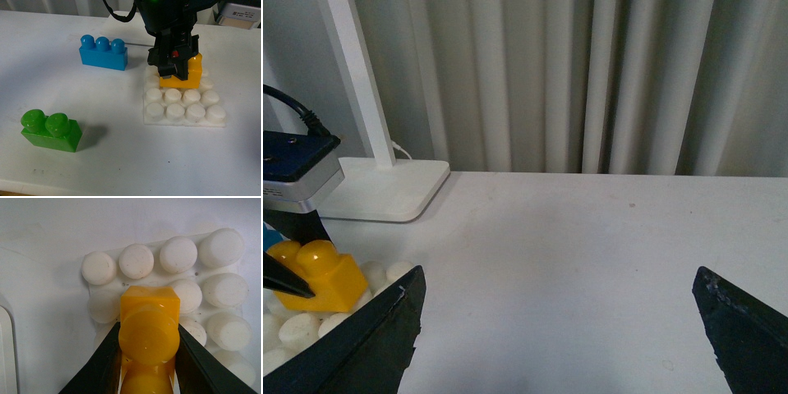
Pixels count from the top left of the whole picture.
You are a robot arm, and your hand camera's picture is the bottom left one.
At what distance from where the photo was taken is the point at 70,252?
155 mm

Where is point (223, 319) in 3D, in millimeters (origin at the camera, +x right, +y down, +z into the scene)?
(69, 15, 120)

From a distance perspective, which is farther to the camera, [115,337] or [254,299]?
[254,299]

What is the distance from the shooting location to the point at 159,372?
7.6cm

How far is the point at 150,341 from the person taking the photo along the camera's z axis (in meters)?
0.070

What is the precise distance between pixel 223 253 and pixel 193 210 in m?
0.050

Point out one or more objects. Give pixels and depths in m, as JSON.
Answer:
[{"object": "yellow block", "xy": [148, 337], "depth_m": 0.070}]

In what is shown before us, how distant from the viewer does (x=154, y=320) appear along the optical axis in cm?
7.1

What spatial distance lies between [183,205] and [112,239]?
0.219 ft

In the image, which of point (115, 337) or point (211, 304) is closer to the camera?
point (115, 337)

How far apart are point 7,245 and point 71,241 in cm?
6.9

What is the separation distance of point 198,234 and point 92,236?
0.306ft

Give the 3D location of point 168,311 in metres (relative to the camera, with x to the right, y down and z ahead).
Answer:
(0.020, 0.007, 0.084)

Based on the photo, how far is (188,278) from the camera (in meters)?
0.132

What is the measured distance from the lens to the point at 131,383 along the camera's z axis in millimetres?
73

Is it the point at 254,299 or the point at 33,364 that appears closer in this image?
the point at 254,299

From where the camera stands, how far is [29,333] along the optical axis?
0.175m

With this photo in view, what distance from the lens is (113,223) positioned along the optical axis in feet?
0.479
